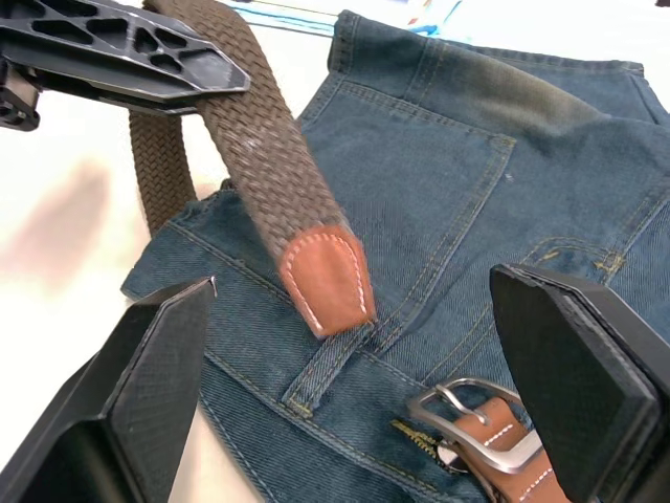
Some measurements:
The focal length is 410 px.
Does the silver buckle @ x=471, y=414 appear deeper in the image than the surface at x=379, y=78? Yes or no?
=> No.
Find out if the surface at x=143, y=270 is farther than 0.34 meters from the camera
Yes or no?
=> No.
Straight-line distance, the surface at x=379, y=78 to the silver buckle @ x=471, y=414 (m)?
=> 0.221 meters.
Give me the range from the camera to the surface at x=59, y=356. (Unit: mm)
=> 183 millimeters.
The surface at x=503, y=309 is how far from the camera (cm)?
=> 9.7 centimeters.
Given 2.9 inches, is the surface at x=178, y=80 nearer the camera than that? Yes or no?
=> No.
